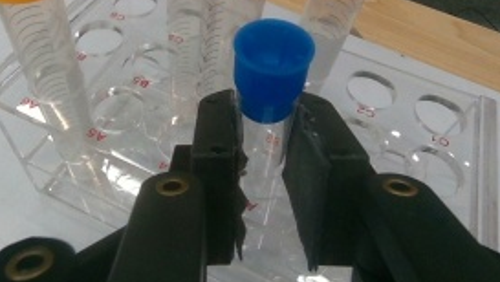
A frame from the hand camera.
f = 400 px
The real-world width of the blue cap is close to 0.012 meters.
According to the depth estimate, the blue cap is 0.068 meters from the camera.
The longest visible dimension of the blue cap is 0.019 meters.
